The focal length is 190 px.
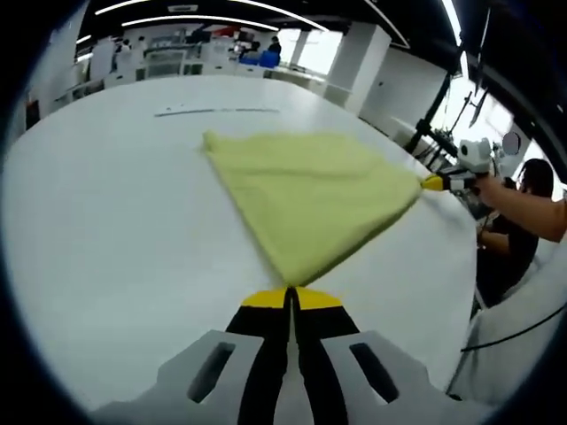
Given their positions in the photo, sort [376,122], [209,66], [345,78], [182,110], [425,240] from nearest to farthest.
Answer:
[425,240] < [182,110] < [209,66] < [345,78] < [376,122]

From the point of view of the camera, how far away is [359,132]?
0.51 meters

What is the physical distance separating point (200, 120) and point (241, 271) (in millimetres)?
286

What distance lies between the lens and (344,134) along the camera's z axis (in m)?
0.44

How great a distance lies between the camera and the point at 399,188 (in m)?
0.30

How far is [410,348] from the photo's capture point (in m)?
0.11

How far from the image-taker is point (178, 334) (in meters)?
0.08

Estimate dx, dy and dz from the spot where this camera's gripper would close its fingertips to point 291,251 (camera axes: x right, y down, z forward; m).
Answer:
(0.003, -0.017, 0.026)

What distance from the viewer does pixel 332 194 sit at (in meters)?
0.22

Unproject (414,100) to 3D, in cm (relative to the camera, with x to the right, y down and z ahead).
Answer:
(290.1, -256.3, 317.8)

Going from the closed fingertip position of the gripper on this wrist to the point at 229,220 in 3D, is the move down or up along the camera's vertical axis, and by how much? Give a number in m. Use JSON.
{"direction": "up", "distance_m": 0.041}

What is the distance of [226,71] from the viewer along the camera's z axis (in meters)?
1.68

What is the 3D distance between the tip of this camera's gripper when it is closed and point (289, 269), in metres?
0.02

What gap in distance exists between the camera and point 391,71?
3260 mm

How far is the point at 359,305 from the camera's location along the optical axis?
135 millimetres

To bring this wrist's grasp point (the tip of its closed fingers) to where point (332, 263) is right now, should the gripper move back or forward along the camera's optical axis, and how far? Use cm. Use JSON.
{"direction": "forward", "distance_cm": 3.4}

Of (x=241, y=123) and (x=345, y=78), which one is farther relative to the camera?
(x=345, y=78)

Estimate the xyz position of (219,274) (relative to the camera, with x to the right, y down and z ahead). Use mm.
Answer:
(-52, 47, 124)

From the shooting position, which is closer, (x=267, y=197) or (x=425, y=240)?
(x=267, y=197)

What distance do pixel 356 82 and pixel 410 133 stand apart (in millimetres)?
2471

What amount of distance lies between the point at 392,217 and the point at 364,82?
4.48 meters

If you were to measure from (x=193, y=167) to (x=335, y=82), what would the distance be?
4.65 m

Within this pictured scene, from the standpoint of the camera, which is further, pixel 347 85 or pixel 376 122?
pixel 376 122

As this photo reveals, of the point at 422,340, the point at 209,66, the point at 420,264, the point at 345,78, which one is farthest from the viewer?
the point at 345,78

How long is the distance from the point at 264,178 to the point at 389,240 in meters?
0.16

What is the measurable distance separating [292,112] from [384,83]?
486.0cm

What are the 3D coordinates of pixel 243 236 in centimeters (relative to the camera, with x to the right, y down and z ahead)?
(-4.0, 2.3, 15.2)
